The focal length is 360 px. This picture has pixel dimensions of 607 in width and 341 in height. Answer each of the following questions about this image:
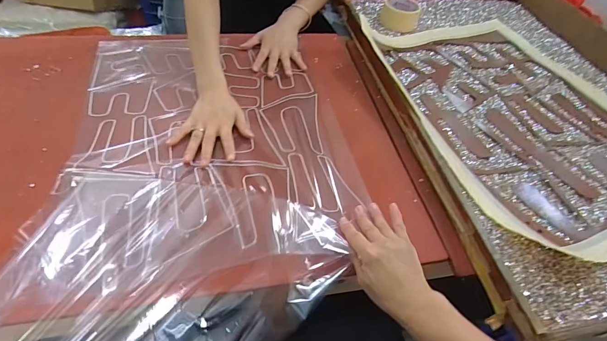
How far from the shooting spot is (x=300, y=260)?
0.41m

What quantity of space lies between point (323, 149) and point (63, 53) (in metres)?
0.56

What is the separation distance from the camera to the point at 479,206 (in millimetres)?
558

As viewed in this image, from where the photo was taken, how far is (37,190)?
0.49 meters

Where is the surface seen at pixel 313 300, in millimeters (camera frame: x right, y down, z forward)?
(10, 140, 384)

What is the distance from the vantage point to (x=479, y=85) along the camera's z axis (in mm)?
794

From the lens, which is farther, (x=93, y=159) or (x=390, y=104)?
(x=390, y=104)

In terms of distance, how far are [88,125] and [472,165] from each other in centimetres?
66.2

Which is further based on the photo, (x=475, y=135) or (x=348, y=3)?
(x=348, y=3)

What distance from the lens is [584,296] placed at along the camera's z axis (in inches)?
19.39

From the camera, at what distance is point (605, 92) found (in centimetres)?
83.3

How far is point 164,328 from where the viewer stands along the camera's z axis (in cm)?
27.8

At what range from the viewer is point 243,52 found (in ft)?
2.54

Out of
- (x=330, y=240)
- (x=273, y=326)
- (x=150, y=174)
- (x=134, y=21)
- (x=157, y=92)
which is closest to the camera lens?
(x=273, y=326)

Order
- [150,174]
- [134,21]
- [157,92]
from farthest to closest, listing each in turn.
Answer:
[134,21]
[157,92]
[150,174]

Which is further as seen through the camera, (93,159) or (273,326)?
(93,159)

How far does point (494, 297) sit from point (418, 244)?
0.390 ft

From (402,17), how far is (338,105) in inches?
14.85

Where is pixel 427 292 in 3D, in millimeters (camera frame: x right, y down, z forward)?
(137, 135, 401)

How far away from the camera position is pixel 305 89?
70.1 centimetres

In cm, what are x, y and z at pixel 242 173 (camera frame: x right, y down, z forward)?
(-9.2, 0.4, 52.7)

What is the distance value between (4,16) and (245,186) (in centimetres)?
179.7

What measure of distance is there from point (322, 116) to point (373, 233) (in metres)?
0.27
